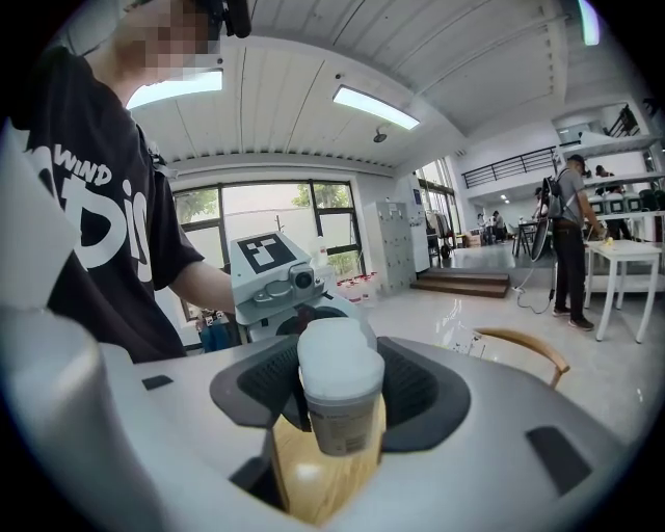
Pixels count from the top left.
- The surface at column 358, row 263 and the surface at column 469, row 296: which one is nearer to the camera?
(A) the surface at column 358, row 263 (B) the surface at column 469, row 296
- B
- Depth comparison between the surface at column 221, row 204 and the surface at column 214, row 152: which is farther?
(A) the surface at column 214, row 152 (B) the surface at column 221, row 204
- B
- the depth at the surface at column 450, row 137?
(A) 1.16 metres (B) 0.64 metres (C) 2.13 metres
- C
